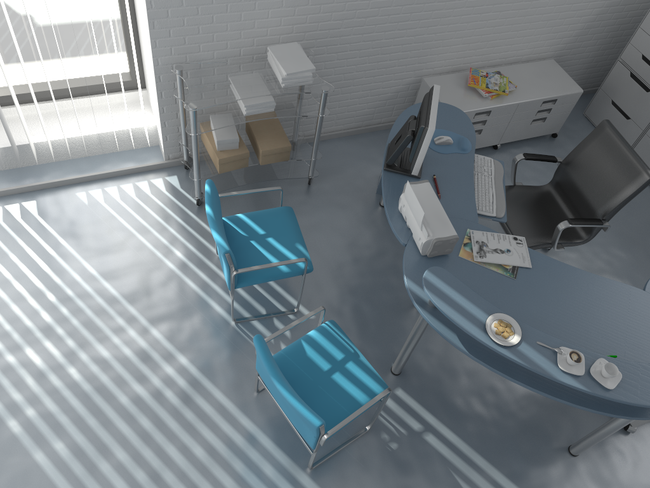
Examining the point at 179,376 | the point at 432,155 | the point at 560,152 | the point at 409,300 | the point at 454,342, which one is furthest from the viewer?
the point at 560,152

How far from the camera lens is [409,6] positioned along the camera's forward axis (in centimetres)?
368

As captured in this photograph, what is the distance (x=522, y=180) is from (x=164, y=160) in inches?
106

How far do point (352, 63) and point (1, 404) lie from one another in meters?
2.93

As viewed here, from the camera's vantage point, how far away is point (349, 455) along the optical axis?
292 cm

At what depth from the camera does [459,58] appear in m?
4.24

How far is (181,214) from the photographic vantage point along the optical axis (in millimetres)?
3714

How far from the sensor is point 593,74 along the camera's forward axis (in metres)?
5.04

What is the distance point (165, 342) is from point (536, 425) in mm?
2132

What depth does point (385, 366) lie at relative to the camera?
10.7 feet

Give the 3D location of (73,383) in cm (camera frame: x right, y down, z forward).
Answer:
(-132, 73, 295)

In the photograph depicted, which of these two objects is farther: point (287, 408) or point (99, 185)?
point (99, 185)

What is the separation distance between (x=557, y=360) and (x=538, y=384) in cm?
16

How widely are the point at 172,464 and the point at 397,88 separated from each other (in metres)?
2.99

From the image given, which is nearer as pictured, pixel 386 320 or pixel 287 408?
pixel 287 408

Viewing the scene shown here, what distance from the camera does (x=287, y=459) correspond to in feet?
9.40

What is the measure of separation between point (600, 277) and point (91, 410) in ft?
8.84

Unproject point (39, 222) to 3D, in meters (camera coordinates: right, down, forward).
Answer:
(-1.79, -0.13, 3.52)

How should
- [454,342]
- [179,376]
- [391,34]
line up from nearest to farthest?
[454,342], [179,376], [391,34]

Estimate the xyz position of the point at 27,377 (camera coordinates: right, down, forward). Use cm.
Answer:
(-155, 69, 293)

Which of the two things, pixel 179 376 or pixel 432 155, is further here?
pixel 432 155

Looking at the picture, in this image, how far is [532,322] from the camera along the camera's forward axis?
2.66 m

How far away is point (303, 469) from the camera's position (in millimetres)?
2847
